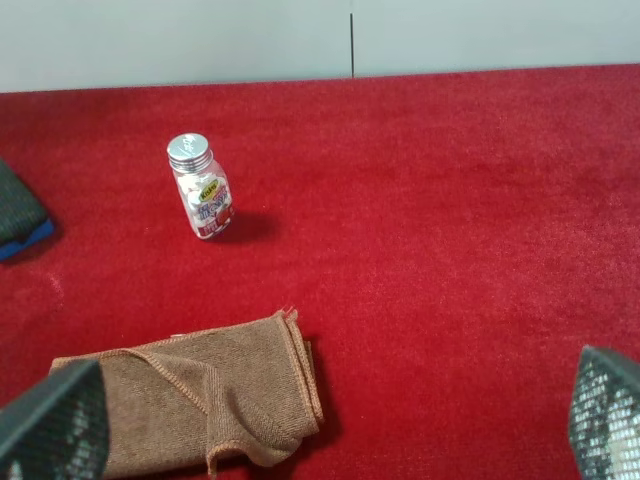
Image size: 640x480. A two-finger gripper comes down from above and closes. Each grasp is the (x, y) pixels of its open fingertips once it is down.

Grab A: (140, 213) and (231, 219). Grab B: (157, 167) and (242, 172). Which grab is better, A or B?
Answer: B

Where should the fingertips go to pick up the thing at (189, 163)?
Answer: [[162, 187], [235, 169]]

